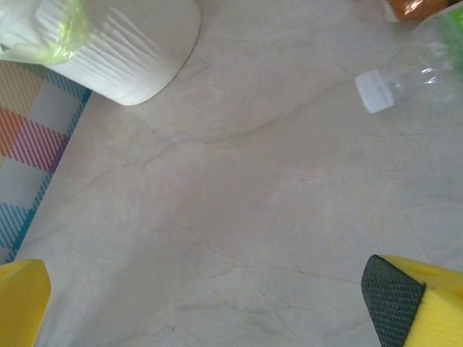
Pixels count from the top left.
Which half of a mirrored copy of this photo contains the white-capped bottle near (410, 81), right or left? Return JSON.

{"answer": "left"}

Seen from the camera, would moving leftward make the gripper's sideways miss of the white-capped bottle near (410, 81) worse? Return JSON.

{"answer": "yes"}

